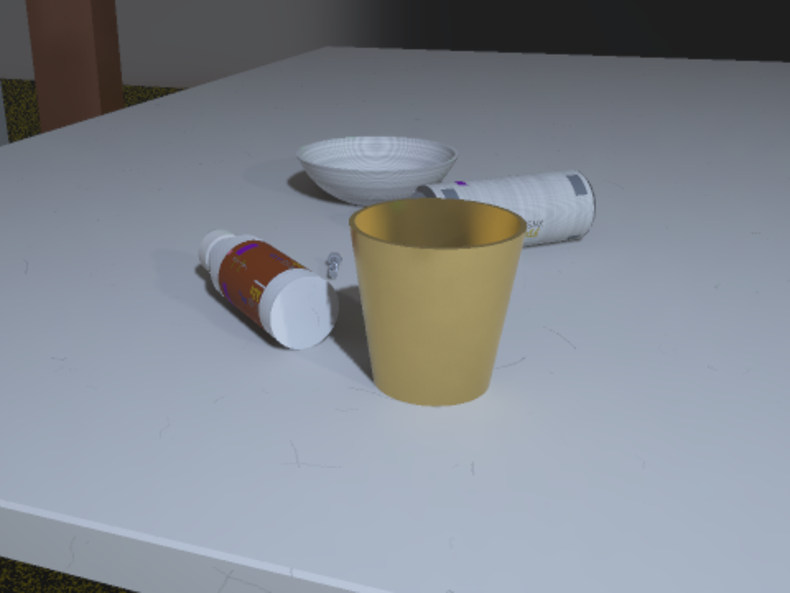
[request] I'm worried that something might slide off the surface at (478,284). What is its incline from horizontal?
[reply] 81 degrees
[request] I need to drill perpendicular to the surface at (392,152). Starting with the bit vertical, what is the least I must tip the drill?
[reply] 57 degrees
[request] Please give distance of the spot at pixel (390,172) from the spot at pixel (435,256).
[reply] 0.341 m
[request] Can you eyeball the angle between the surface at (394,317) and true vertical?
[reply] 9 degrees
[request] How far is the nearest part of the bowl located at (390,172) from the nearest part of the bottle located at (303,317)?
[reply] 0.163 m
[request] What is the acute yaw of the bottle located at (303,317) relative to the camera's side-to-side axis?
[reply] 57 degrees
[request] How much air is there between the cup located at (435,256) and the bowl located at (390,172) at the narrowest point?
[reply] 0.255 m
